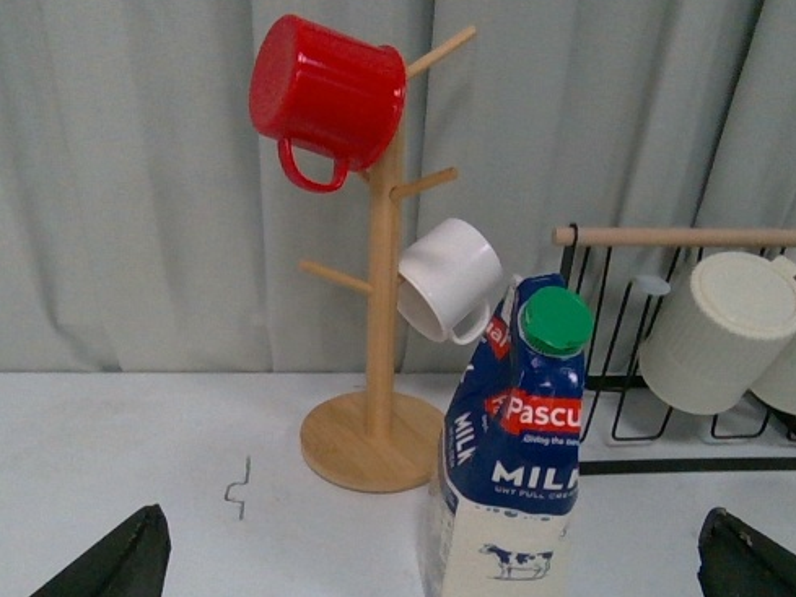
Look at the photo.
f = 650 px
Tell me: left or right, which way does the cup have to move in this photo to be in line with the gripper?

Left

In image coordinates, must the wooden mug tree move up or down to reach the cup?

Up

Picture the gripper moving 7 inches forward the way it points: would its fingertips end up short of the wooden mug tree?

Yep

